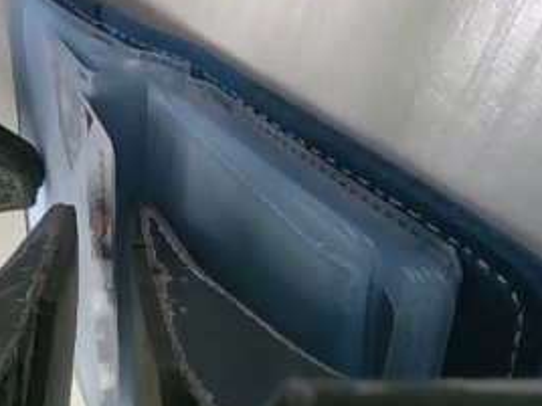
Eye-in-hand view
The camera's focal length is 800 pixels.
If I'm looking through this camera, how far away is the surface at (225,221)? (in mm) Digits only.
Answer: 124
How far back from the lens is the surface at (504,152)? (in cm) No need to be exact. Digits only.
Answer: 9
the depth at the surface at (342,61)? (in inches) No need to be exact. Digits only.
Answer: 4
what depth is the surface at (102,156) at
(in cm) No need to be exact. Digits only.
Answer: 14
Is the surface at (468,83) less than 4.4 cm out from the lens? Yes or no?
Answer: No.
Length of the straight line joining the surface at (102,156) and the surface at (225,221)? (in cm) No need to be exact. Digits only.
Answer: 3
